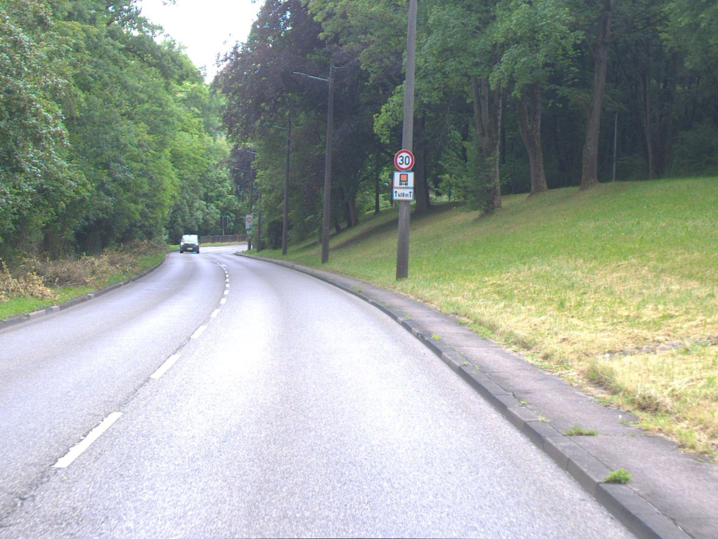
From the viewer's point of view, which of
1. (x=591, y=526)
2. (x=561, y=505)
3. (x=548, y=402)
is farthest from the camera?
(x=548, y=402)

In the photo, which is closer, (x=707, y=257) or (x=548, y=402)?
(x=548, y=402)

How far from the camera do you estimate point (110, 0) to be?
7038 cm

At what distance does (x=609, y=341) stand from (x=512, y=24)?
3929 centimetres

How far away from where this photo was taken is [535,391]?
1442cm

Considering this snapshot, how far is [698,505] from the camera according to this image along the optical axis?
27.7 feet

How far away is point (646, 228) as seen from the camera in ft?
125

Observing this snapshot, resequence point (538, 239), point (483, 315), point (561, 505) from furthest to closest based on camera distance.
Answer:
point (538, 239)
point (483, 315)
point (561, 505)

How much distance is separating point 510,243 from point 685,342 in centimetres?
3075

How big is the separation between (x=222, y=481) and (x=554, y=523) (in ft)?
7.51

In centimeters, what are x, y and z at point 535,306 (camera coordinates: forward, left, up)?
(2571, -295, -62)

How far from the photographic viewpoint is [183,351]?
1990cm

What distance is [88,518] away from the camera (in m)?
8.50

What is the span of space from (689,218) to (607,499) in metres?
29.7

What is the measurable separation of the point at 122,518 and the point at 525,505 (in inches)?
90.8

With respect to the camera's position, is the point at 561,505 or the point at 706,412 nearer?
the point at 561,505

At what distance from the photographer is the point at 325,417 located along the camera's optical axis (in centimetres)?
1302

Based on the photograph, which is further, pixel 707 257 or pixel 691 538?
pixel 707 257

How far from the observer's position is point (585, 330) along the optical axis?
1996 cm

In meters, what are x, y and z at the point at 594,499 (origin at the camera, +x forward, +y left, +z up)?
(9.14, -1.39, -1.35)

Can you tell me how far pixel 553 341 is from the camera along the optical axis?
1950 cm

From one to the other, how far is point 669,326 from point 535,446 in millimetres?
7609

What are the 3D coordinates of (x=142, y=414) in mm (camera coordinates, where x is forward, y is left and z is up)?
(13098, 1844, -1230)
